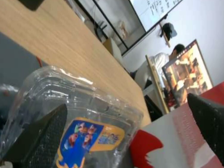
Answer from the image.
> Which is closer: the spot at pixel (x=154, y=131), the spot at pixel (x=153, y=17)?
The spot at pixel (x=154, y=131).
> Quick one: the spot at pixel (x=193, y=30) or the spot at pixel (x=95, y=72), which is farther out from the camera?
The spot at pixel (x=193, y=30).
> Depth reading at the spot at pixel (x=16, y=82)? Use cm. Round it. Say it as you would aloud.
Twenty-two centimetres.
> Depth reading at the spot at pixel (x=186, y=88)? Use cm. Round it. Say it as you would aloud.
One hundred forty-one centimetres.
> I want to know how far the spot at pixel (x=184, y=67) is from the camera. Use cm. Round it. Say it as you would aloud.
One hundred thirty-nine centimetres.
